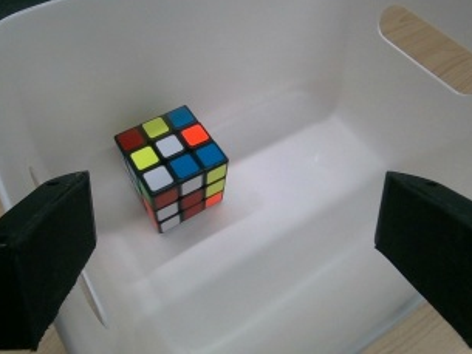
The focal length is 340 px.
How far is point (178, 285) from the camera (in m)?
0.234
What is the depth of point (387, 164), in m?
0.284
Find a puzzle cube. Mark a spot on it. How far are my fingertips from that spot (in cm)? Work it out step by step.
Where the fingertips would meet: at (230, 191), depth ≈ 11.4 cm
Puzzle cube: at (175, 158), depth ≈ 21.5 cm
Forward = object depth - fingertip depth = 21.5 - 11.4 = 10.1 cm
Right of the fingertips ≈ -2.6 cm
Down from the fingertips ≈ -1.4 cm
Distance = sqrt(forward^2 + right^2 + down^2) = sqrt(10.1^2 + (-2.6)^2 + (-1.4)^2) = 10.5 cm
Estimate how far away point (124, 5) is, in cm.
17.8
